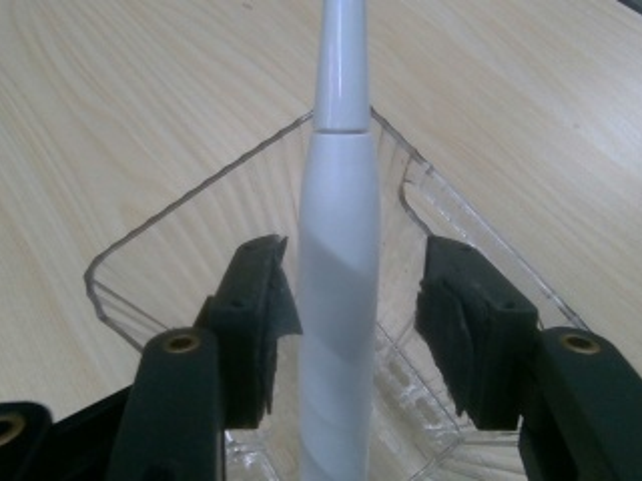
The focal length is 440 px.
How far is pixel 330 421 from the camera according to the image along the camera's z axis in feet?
0.391

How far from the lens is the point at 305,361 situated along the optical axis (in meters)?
0.115

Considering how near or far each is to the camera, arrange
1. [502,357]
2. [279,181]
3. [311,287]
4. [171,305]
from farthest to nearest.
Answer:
[279,181] → [171,305] → [311,287] → [502,357]

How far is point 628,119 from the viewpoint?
269mm

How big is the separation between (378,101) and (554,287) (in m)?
0.149

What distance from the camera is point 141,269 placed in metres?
0.225

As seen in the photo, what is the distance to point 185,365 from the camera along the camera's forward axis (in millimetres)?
63

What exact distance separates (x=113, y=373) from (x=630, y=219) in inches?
10.99

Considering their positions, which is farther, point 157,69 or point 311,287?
point 157,69

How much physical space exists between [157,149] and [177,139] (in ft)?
0.044

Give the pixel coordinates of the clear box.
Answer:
(191, 229)

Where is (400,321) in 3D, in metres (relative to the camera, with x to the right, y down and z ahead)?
(0.037, 0.038, 0.206)

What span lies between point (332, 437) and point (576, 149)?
230mm

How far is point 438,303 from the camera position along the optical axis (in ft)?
0.299

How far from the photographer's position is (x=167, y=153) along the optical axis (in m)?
0.258

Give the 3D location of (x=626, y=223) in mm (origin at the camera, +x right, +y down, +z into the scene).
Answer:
(165, -9, 237)

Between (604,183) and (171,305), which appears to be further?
(604,183)

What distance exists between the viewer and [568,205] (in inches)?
9.56
